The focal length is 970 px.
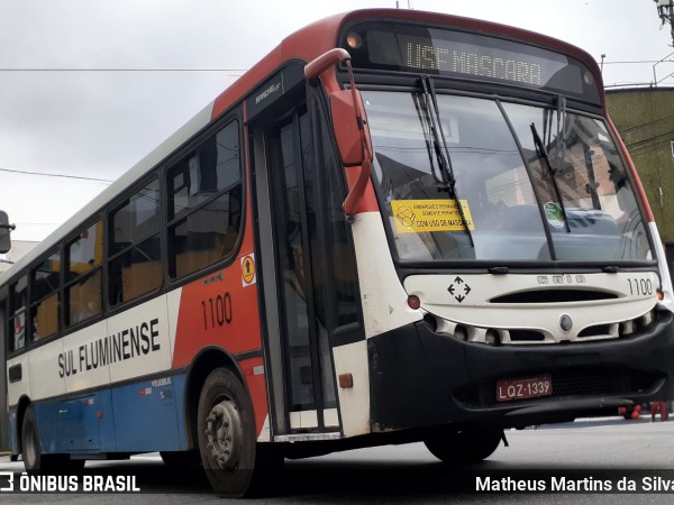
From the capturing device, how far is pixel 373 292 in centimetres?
605

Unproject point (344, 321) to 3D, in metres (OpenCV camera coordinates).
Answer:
(0.05, 0.45, 6.31)

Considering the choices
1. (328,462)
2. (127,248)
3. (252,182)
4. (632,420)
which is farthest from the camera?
(632,420)

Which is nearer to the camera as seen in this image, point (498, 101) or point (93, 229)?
point (498, 101)

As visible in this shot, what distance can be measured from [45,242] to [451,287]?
880 centimetres

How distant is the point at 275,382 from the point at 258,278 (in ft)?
2.54

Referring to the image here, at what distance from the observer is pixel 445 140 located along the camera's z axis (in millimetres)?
6561

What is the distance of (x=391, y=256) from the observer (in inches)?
239

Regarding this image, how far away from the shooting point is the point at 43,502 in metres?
8.98

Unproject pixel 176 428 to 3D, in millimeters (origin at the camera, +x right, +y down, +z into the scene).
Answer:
(-1390, 1527, 8442)

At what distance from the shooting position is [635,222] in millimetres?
7221

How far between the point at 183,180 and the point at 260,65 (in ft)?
5.14

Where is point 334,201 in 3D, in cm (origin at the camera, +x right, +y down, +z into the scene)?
(-2, -34, 645)

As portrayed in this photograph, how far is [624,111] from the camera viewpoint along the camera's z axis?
92.3ft

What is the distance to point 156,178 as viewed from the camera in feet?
30.3

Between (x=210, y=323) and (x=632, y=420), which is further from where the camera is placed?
(x=632, y=420)

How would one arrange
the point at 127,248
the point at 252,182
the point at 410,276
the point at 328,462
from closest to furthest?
1. the point at 410,276
2. the point at 252,182
3. the point at 127,248
4. the point at 328,462

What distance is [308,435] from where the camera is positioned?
6.62m

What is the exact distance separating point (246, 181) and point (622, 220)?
282 cm

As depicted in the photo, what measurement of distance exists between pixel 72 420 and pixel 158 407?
3.20 metres

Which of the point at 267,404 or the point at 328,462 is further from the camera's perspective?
the point at 328,462

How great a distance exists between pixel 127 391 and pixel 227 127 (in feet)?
10.7

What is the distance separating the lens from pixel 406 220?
6.23 metres
